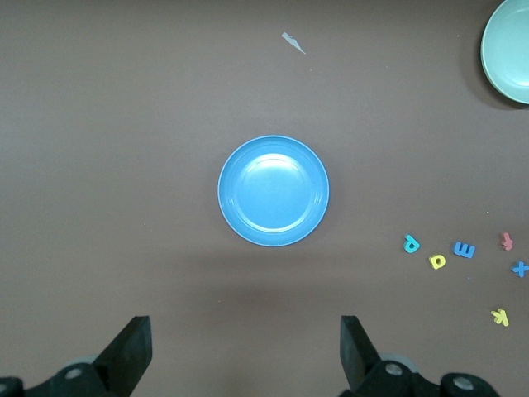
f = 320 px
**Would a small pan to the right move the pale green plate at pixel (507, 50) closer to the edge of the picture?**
no

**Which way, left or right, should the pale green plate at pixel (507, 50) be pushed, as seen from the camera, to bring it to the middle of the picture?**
left

